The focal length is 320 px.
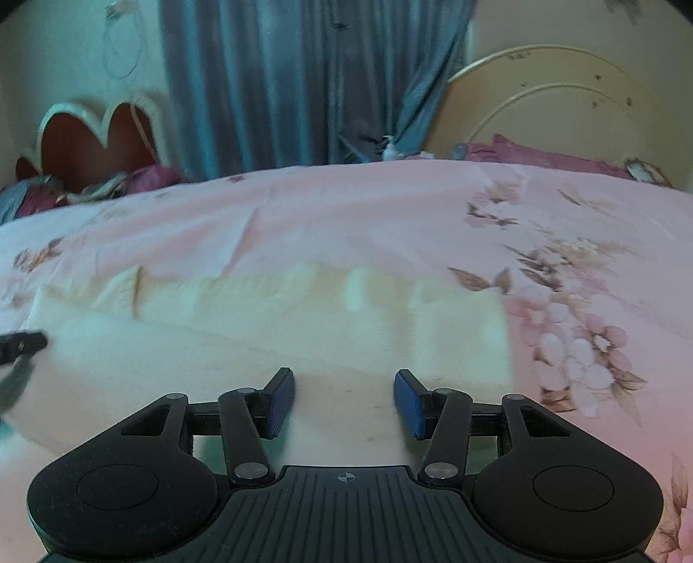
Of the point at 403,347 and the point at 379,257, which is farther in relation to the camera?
the point at 379,257

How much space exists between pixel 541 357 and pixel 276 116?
55.55 inches

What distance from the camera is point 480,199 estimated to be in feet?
1.006

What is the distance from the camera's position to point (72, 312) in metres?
0.213

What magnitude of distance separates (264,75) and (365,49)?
438mm

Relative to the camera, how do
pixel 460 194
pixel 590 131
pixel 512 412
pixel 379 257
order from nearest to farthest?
pixel 512 412 < pixel 379 257 < pixel 460 194 < pixel 590 131

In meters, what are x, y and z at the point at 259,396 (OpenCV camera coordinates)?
(-0.028, 0.032, 0.102)

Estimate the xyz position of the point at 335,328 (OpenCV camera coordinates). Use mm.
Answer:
(-5, 17, 189)

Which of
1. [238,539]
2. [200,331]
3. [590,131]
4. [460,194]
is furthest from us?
[590,131]

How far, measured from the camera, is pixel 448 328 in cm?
18.6

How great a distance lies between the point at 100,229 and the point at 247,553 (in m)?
0.425

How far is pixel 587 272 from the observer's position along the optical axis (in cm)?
21.7

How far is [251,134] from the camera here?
49.83 inches

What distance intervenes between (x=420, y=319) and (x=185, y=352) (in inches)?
5.75

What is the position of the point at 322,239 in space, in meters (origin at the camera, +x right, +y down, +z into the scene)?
(-0.017, -0.049, 0.263)

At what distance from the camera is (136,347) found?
0.605 feet

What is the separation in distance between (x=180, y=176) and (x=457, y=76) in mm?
1390

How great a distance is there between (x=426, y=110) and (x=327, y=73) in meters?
0.442

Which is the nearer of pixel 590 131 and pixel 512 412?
pixel 512 412

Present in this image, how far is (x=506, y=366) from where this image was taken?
16.2 cm

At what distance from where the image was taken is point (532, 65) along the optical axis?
98.2 centimetres

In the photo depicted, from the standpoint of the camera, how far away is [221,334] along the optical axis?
0.190 meters

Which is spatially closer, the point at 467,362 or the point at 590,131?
the point at 467,362
